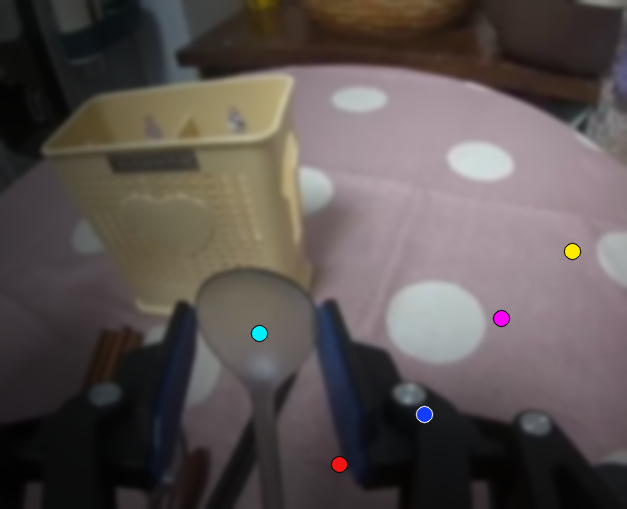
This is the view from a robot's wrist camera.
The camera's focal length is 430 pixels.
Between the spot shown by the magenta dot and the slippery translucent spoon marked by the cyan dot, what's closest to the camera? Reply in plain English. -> Between the spot shown by the magenta dot and the slippery translucent spoon marked by the cyan dot, the one that comes first in depth is the slippery translucent spoon marked by the cyan dot.
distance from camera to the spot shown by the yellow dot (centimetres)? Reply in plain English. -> The estimated depth of the spot shown by the yellow dot from the camera is 31.4 cm.
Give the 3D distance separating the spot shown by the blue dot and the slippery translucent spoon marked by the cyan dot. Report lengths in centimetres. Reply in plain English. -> A straight line from the spot shown by the blue dot to the slippery translucent spoon marked by the cyan dot would be 6.2 cm long.
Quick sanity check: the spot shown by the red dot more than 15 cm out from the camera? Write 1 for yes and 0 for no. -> 1
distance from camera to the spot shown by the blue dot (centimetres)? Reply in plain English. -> The spot shown by the blue dot lies at roughly 7.8 cm from the camera.
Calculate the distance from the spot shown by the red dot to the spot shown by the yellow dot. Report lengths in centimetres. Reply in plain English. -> The spot shown by the yellow dot lies at a distance from the spot shown by the red dot of about 24.5 cm.
